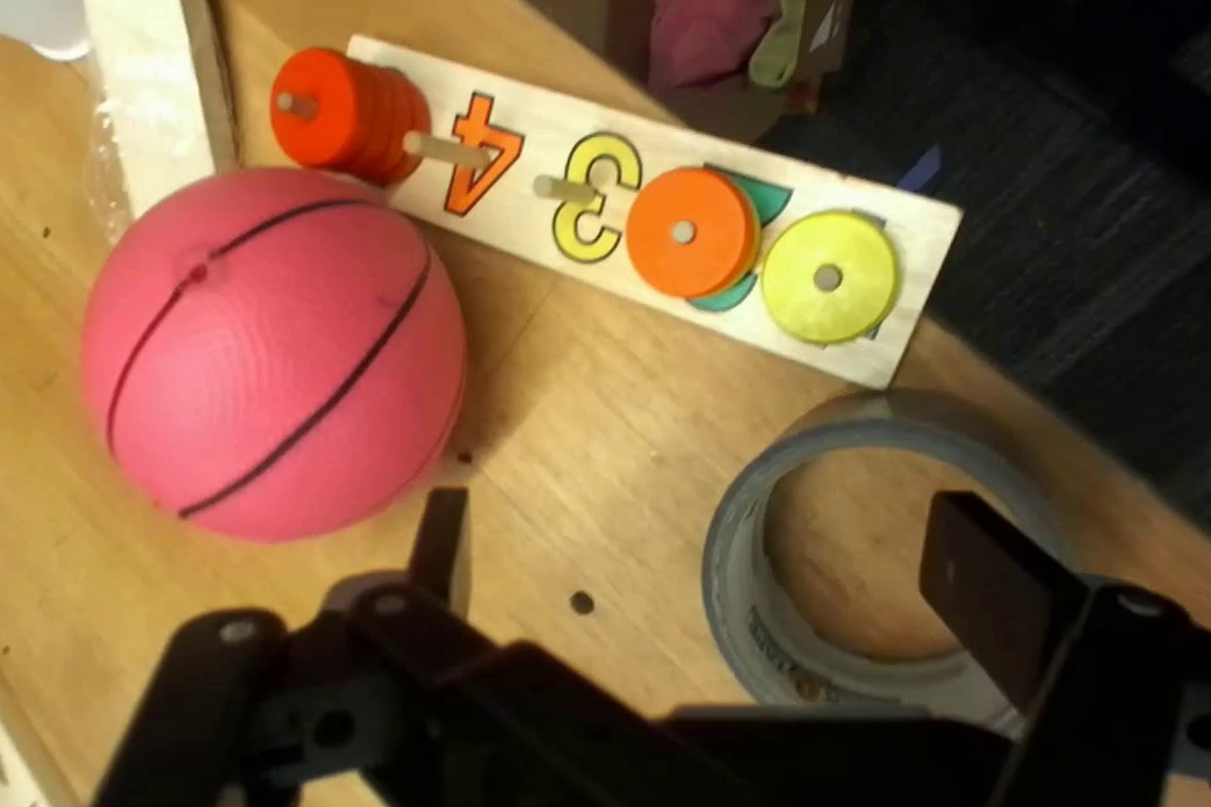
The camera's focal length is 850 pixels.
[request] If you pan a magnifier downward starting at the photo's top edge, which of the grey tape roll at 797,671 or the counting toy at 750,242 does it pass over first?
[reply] The counting toy.
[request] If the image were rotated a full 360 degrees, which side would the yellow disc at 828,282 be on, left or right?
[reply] Right.
